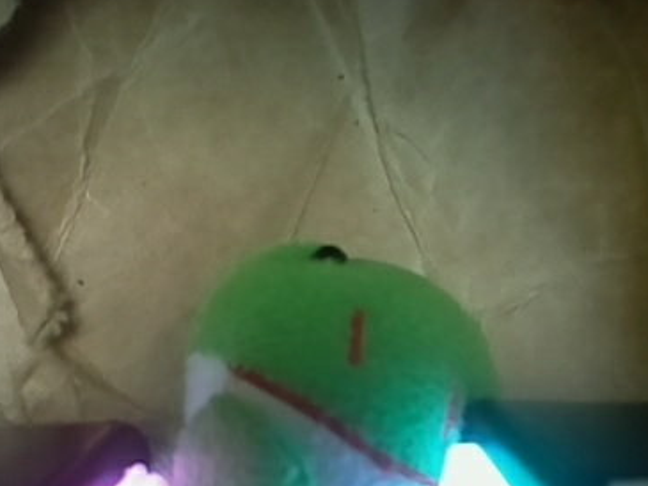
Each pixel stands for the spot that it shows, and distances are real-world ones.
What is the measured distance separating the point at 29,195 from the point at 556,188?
6.7cm

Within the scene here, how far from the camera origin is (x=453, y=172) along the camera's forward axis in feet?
0.274

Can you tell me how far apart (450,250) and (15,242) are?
0.056 metres

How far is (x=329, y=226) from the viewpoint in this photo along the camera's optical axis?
0.080 m

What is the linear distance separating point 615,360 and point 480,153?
0.114ft

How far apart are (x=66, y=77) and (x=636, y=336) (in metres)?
0.082

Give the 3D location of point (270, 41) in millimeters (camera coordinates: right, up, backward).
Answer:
(-7, 28, -80)

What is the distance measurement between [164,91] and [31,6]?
18 millimetres

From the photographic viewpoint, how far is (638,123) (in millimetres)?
78

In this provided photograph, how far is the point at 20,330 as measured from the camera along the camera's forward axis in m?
0.066

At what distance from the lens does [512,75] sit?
8.1 centimetres

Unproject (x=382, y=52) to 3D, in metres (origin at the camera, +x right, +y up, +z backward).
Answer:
(0.008, 0.026, -0.082)

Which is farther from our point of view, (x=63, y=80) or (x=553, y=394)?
(x=553, y=394)

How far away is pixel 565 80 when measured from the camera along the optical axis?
0.079 metres

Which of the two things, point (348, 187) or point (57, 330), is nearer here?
point (57, 330)

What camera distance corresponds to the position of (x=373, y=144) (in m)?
0.084

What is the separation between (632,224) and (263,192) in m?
0.050

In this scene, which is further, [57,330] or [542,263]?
[542,263]

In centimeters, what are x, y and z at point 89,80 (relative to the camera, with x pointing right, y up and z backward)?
(-2.8, 1.9, -6.7)

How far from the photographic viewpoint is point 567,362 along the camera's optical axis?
3.32 inches

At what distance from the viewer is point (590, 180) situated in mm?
81
